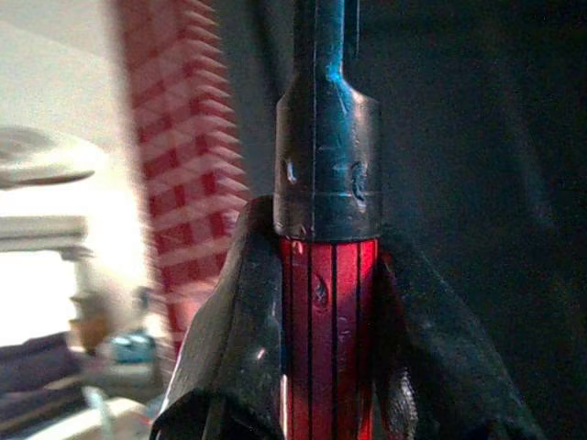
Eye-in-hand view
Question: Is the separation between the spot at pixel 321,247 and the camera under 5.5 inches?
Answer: yep

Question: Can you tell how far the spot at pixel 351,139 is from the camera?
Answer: That's 2.6 inches.

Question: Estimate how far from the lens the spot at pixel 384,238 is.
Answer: Maybe 2.9 inches.

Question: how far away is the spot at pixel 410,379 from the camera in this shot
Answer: Close to 2.3 inches.

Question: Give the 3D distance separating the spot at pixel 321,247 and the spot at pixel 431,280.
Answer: Straight line: 0.8 inches.

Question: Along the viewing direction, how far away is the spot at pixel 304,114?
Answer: Close to 2.6 inches.

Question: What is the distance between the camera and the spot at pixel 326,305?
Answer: 2.7 inches or so.

